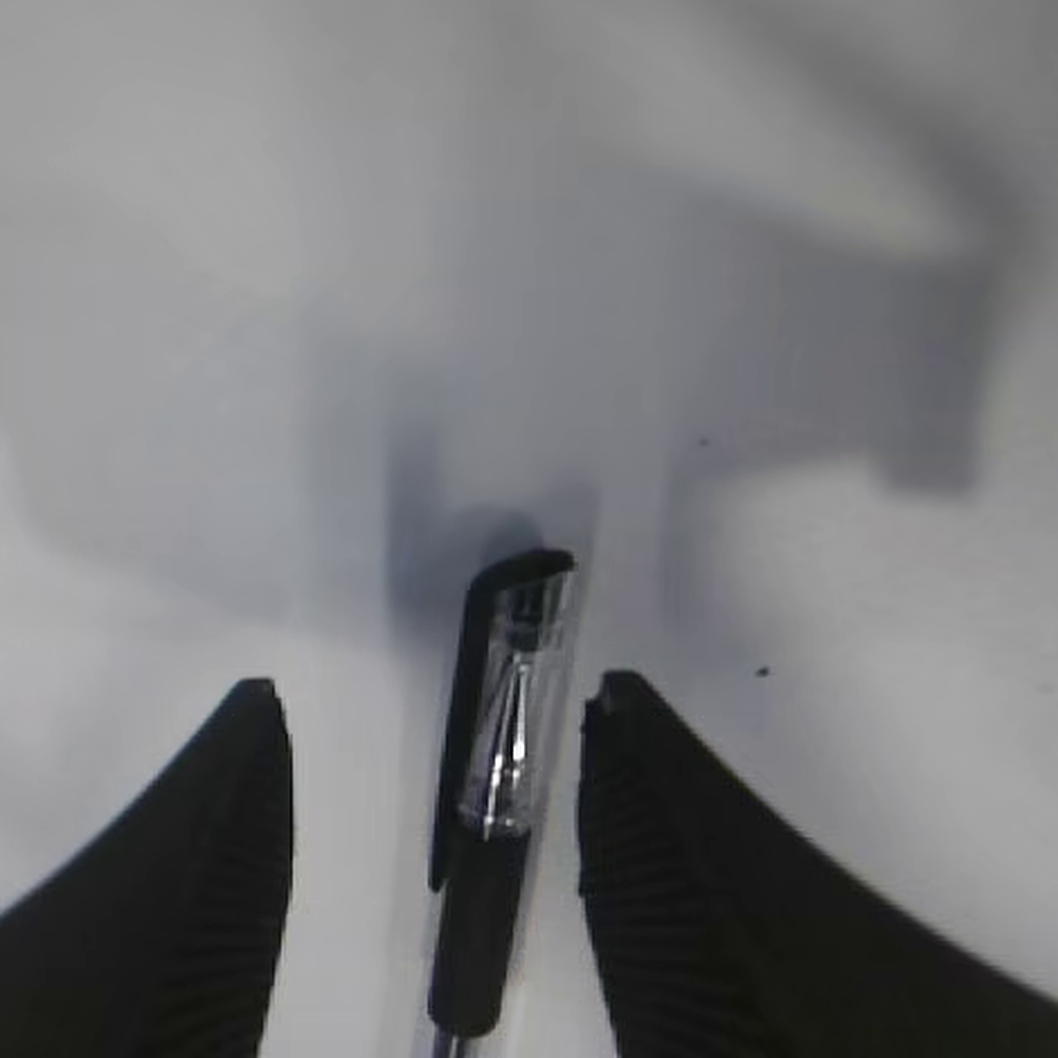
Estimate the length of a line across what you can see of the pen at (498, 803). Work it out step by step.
Real size ≈ 1.4 cm
Edge pixels: (438, 793), (541, 810)
Apparent size = √((541 − 438)² + (810 − 793)²) = 104 px
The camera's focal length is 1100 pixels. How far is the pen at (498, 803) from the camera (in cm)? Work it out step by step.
Depth = focal length × real size / apparent size = 1100 × 1.4 / 104 = 14.8 cm
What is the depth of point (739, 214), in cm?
12.7
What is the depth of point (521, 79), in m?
0.127
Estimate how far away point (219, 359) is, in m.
0.143
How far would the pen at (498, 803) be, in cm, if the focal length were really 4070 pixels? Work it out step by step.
Depth = focal length × real size / apparent size = 4070 × 1.4 / 104 = 54.8 cm
